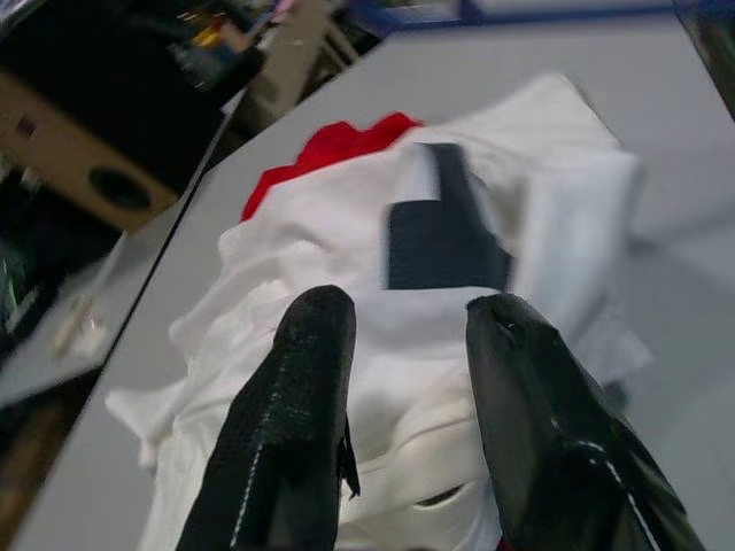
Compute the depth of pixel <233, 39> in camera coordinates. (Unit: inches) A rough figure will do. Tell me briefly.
44 in or so.

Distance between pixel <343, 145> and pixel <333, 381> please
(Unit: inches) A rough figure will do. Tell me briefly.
Roughly 17 in in a straight line.

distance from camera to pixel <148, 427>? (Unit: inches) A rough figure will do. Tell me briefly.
Around 14 in.

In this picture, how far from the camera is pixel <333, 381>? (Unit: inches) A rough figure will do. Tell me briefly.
3 in or so.

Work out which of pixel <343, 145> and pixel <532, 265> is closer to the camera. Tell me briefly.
Pixel <532, 265>, it seems.

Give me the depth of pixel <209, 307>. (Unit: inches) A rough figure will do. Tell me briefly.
Roughly 15 in.

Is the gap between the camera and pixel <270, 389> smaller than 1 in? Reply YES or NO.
NO.

